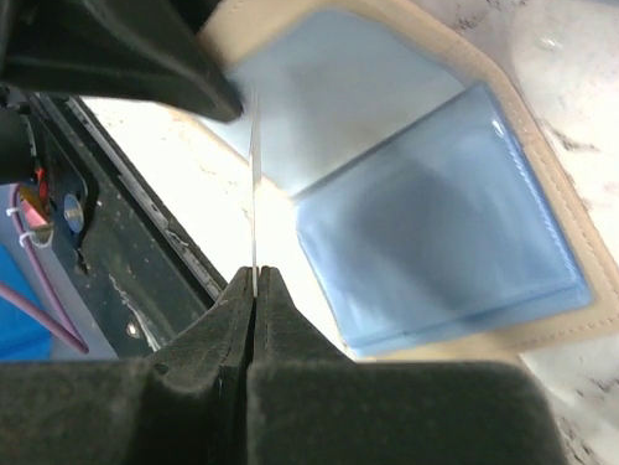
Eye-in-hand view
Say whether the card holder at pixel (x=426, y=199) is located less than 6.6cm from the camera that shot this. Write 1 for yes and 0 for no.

0

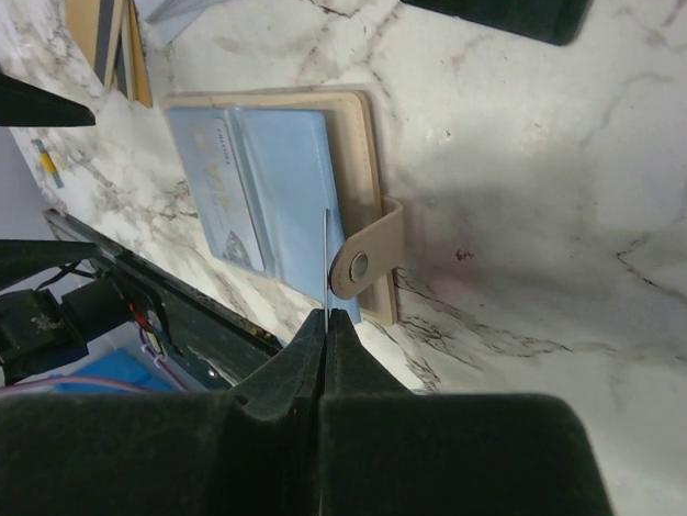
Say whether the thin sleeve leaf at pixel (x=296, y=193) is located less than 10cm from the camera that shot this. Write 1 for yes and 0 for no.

0

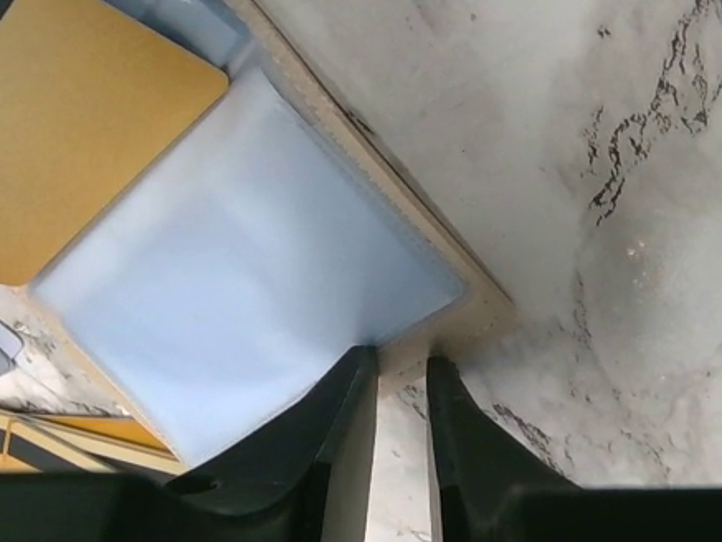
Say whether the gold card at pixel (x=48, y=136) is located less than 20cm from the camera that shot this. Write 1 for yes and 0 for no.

1

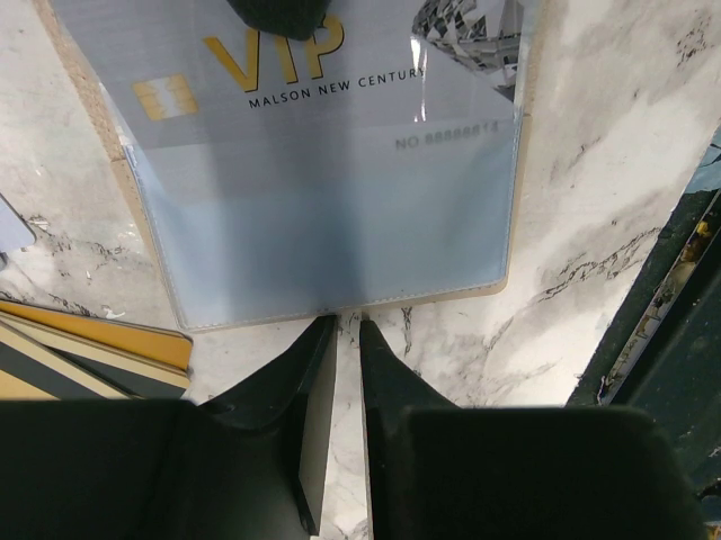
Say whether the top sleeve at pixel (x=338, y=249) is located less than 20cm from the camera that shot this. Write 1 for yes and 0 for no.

1

